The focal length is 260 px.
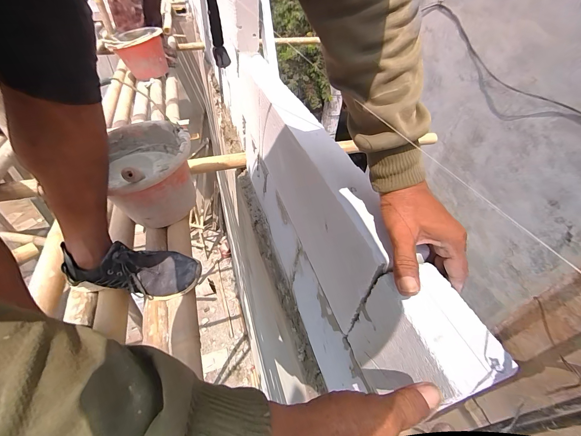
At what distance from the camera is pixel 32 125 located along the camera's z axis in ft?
1.29

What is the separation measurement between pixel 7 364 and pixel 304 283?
50.1 centimetres

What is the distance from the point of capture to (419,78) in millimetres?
272

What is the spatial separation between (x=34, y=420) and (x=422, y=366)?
290mm

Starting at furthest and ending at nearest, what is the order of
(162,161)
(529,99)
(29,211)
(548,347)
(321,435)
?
1. (529,99)
2. (29,211)
3. (162,161)
4. (548,347)
5. (321,435)

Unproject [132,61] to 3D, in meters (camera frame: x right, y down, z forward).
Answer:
(-0.840, -0.832, 1.431)

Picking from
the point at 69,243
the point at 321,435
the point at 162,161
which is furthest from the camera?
the point at 162,161

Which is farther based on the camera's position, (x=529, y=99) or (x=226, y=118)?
(x=529, y=99)

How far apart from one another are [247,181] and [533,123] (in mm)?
2433

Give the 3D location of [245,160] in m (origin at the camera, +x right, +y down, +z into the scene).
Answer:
(-0.190, -0.244, 1.126)

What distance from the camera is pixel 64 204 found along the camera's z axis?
47.6 cm

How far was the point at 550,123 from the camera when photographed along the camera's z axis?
2.04 meters

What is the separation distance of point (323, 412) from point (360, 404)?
0.03 m

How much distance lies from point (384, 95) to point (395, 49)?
0.133ft

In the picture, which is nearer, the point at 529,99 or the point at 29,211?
the point at 29,211

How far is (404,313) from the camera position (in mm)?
274

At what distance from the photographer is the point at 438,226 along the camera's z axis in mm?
278

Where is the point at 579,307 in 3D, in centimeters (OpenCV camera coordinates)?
(23.2, 7.1, 20.6)

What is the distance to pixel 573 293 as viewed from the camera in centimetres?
20.9

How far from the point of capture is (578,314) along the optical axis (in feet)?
0.68

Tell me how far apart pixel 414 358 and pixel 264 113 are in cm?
63.0

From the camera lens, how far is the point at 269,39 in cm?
88.8

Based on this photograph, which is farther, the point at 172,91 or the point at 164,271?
the point at 172,91
